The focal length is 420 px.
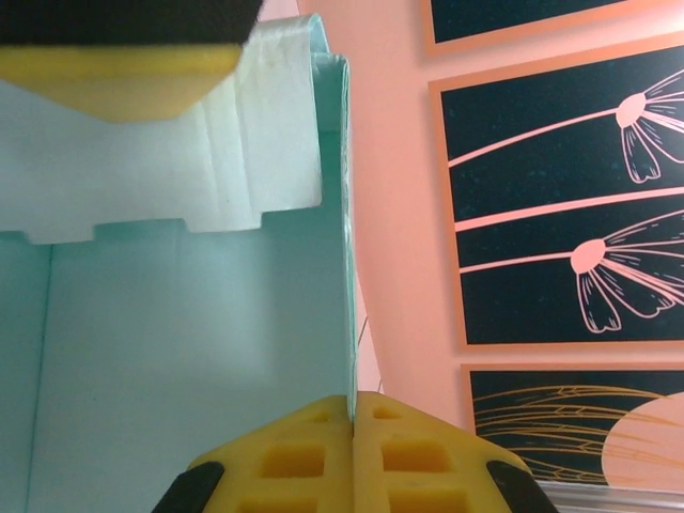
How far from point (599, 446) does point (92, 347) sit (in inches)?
25.24

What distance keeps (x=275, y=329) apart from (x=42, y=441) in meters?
0.085

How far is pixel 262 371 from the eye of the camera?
14.0 cm

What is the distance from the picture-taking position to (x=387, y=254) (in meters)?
0.501

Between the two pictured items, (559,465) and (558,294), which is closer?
(558,294)

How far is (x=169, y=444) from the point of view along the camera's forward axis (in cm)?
13.7

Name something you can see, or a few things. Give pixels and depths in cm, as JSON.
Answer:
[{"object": "card wall", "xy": [193, 354], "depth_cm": 14.1}]

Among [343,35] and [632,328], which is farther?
[632,328]

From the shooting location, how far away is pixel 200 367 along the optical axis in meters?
0.140

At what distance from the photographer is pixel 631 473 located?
571mm

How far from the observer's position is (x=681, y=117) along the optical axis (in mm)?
374

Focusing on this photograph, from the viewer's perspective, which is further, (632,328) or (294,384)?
(632,328)

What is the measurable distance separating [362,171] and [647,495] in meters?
0.591

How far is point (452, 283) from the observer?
19.76 inches

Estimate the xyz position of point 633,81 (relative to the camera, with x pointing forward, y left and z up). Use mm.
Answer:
(370, -258, 159)

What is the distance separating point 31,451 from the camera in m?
0.137

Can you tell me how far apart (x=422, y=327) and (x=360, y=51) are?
32.7 cm

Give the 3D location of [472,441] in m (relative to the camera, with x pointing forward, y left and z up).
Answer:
(0.068, -0.021, -0.029)
